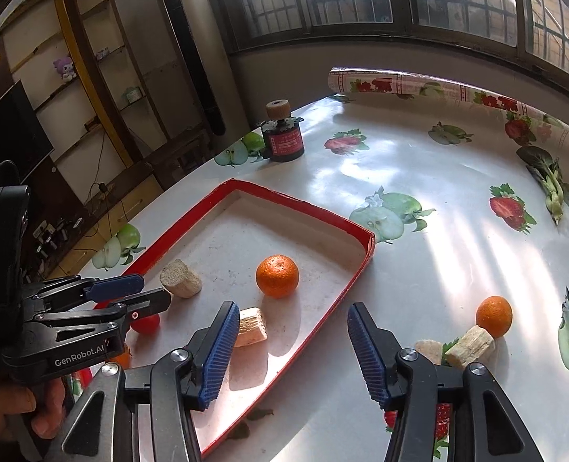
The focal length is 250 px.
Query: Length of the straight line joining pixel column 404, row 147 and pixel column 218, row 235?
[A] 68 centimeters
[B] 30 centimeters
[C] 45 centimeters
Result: B
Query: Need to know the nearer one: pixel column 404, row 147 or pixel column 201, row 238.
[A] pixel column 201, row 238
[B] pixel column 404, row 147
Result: A
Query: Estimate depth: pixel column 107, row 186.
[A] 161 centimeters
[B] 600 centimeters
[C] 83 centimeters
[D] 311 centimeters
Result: A
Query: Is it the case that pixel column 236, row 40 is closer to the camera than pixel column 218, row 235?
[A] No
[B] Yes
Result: A
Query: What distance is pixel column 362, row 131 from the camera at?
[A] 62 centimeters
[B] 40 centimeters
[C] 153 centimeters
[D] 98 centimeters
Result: B
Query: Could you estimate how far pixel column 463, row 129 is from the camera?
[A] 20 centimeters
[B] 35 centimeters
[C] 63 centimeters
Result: B
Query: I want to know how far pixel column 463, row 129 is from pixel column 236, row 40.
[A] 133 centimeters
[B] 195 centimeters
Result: B
